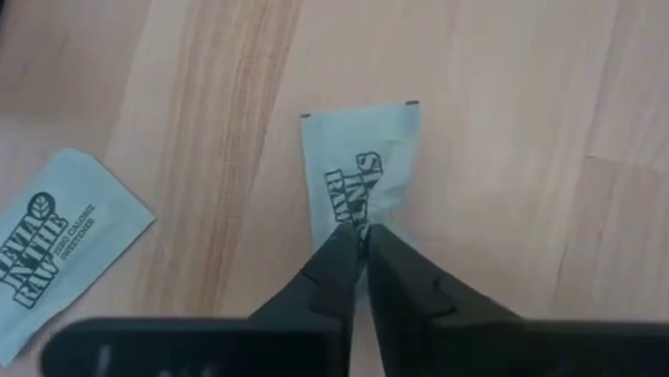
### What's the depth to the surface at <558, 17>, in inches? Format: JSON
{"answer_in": 3.8}

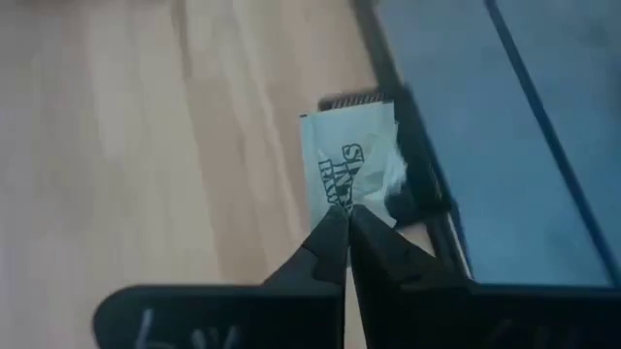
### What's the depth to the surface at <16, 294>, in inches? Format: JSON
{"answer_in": 11.4}

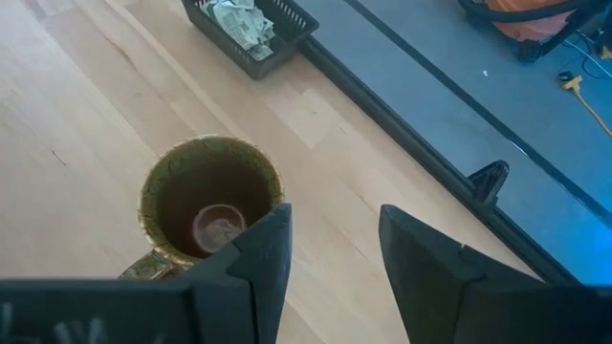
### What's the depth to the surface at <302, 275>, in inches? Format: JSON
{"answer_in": 12.6}

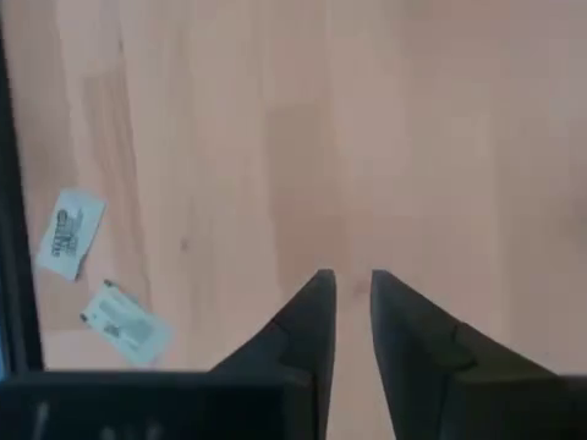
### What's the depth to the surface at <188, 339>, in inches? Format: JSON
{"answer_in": 11.5}

